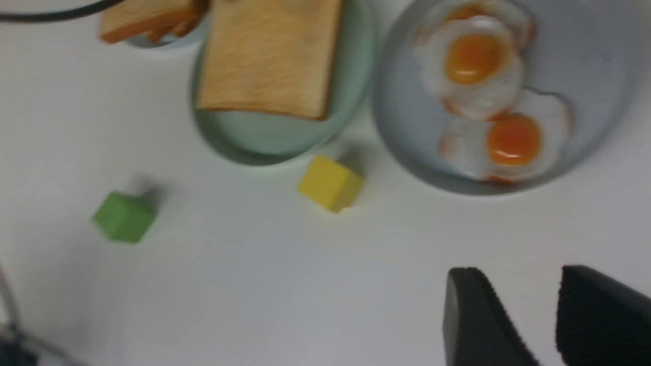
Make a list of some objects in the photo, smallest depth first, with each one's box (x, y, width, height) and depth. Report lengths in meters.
fried egg: [439, 89, 133, 95], 0.324 m
gray plate: [372, 0, 271, 195], 0.329 m
fried egg: [415, 15, 109, 105], 0.339 m
yellow cube: [298, 155, 66, 57], 0.349 m
toast bread slice: [198, 0, 147, 120], 0.392 m
green cube: [94, 192, 62, 51], 0.425 m
light green plate: [191, 0, 185, 166], 0.429 m
white bowl: [125, 16, 85, 36], 0.474 m

